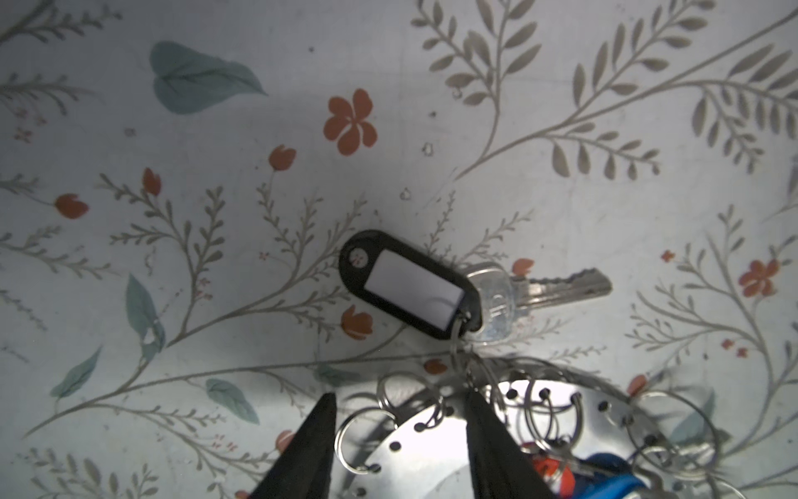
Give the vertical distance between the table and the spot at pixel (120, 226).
Its height is 0.000 m.

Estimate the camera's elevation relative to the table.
The camera is at 0.090 m.

